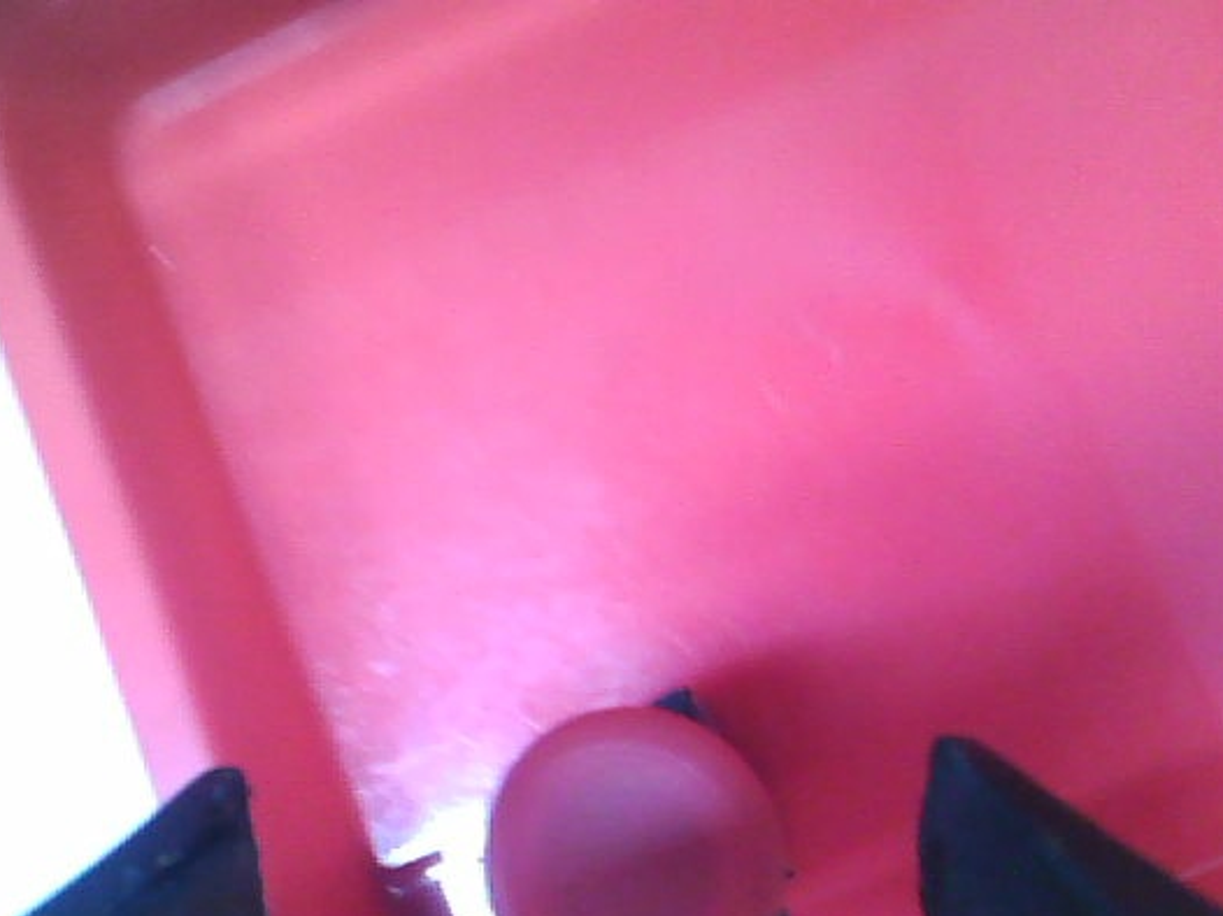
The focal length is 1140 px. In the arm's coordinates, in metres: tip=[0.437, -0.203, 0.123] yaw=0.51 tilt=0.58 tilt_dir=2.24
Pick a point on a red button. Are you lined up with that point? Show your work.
Red button: at (635, 863)
Where the gripper would land: (627, 834)
Offset right in the picture ~ 0.000 m
Offset up in the picture ~ -0.004 m
Picture right, in the arm's axes = (cos(yaw), sin(yaw)) = (cos(0.51), sin(0.51)) = (0.873, 0.488)
Picture up, in the arm's axes = (-sin(yaw), cos(yaw)) = (-0.488, 0.873)
Move = offset right * picture right + offset up * picture up = 0.000 * (0.873, 0.488) + (-0.004) * (-0.488, 0.873) = (0.002, -0.003) m
New position = tip + move = (0.437, -0.203) + (0.002, -0.003) = (0.439, -0.206) m
Distance to move = sqrt(0.002**2 + (-0.003)**2) = 0.004 m
Lined up (within 0.02 m)? 0.004 < 0.02, so yes
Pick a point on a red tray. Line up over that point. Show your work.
Red tray: at (819, 349)
Where the gripper would land: (627, 834)
Offset right in the picture ~ 0.034 m
Offset up in the picture ~ 0.087 m
Picture right, in the arm's axes = (cos(yaw), sin(yaw)) = (cos(0.51), sin(0.51)) = (0.873, 0.488)
Picture up, in the arm's axes = (-sin(yaw), cos(yaw)) = (-0.488, 0.873)
Move = offset right * picture right + offset up * picture up = 0.034 * (0.873, 0.488) + 0.087 * (-0.488, 0.873) = (-0.013, 0.093) m
New position = tip + move = (0.437, -0.203) + (-0.013, 0.093) = (0.424, -0.110) m
Distance to move = sqrt((-0.013)**2 + 0.093**2) = 0.094 m
Lined up before the move (within 0.02 m)? 0.094 >= 0.02, so no
